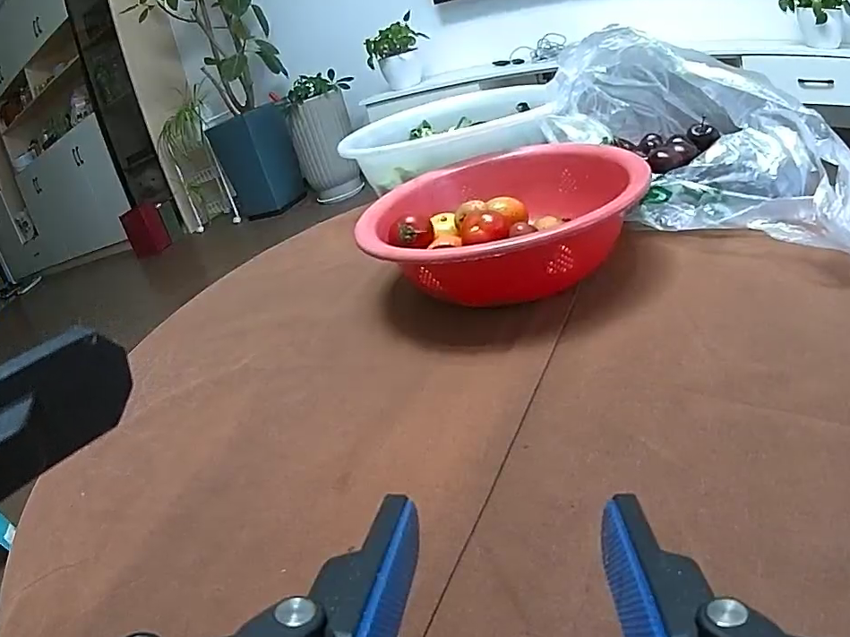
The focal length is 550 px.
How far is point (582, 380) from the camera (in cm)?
26.4
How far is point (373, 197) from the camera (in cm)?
225.3
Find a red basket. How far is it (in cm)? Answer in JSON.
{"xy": [583, 183], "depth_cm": 39.1}
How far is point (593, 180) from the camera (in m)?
0.381
